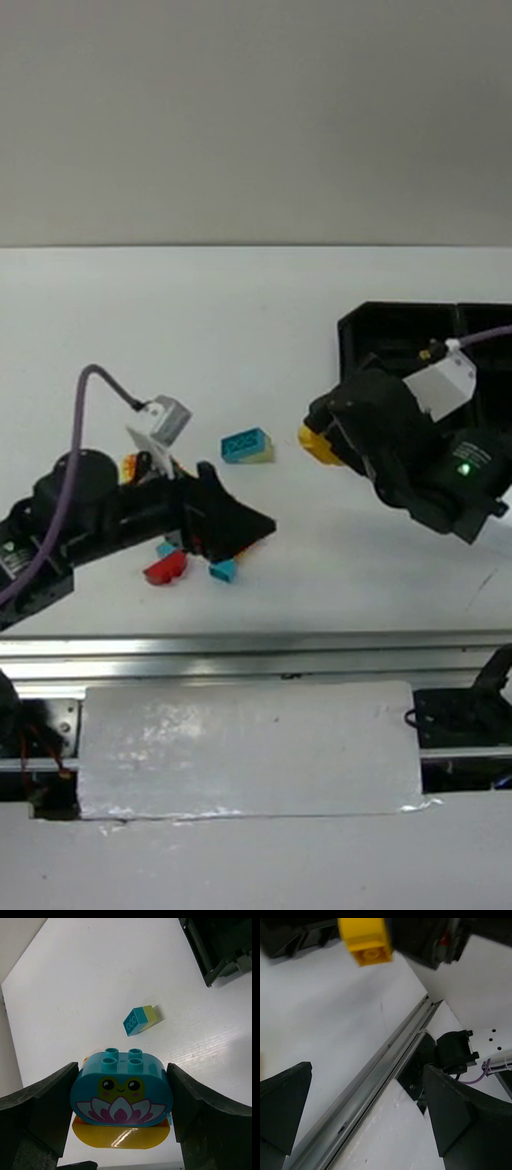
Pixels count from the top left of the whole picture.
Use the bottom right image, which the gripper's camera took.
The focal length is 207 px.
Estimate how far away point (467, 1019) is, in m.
0.714
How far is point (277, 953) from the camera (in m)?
0.344
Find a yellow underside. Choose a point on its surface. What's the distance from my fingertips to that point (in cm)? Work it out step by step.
Where the fingertips would meet: pixel (365, 1069), depth: about 14.9 cm
Yellow underside: pixel (365, 940), depth: about 15.3 cm
Ahead = object depth - fingertip depth = 15.3 - 14.9 = 0.4 cm
Right of the fingertips: about 0.0 cm
Down from the fingertips: about -9.5 cm
Distance = sqrt(ahead^2 + right^2 + down^2) = sqrt(0.4^2 + 0.0^2 + (-9.5)^2) = 9.5 cm
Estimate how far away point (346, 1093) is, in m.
0.387
